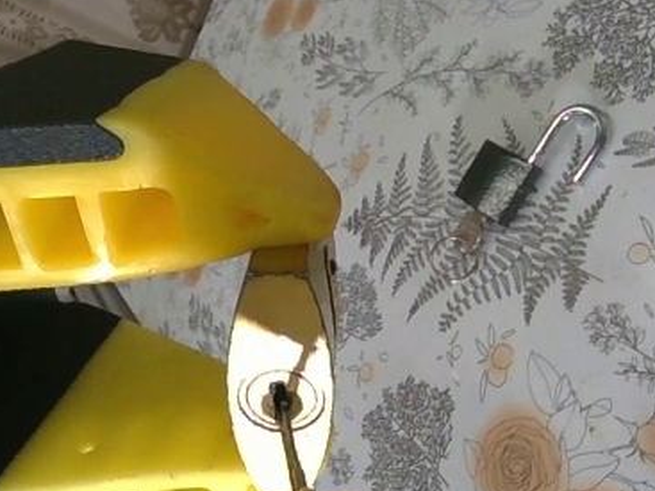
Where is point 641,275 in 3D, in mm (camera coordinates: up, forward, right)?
(-11, 246, 110)

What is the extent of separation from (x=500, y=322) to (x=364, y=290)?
0.09m

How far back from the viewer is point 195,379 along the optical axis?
14.8 cm

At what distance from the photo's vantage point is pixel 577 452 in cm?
24.5

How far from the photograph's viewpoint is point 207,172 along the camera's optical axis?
101 mm

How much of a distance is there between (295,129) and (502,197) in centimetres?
20.3

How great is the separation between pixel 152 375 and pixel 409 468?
0.609 ft

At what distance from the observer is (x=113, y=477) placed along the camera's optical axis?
4.93 inches

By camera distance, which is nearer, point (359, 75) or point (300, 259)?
point (300, 259)

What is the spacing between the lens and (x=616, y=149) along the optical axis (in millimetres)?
269

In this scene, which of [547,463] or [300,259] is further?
[547,463]

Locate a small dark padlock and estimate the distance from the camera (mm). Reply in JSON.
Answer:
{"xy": [505, 181], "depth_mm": 294}

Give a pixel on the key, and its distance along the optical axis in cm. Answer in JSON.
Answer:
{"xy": [291, 445], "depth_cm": 11.4}

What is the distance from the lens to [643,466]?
8.89 inches

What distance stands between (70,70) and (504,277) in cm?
21.7

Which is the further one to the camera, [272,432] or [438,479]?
[438,479]

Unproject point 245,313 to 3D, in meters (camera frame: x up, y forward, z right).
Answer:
(-0.010, 0.104, -0.012)

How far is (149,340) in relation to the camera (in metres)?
0.16

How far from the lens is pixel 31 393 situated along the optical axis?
0.465 feet
